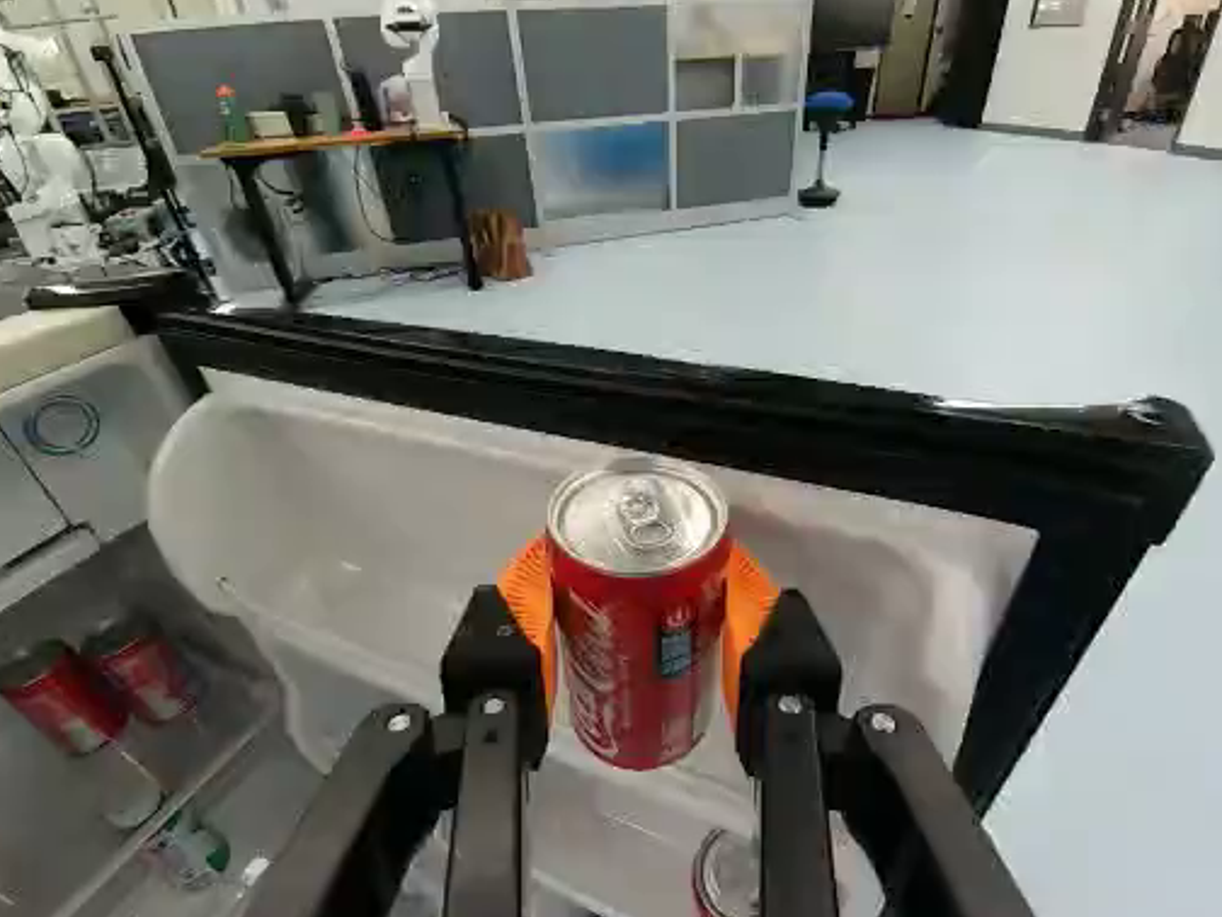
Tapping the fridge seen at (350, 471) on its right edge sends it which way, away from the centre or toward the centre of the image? away from the centre
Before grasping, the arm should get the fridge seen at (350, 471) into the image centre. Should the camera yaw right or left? left
